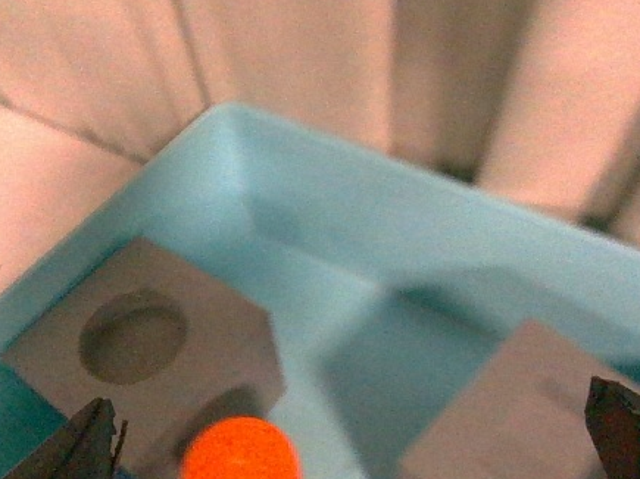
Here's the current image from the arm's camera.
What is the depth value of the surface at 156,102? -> 367 mm
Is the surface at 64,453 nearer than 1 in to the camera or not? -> no
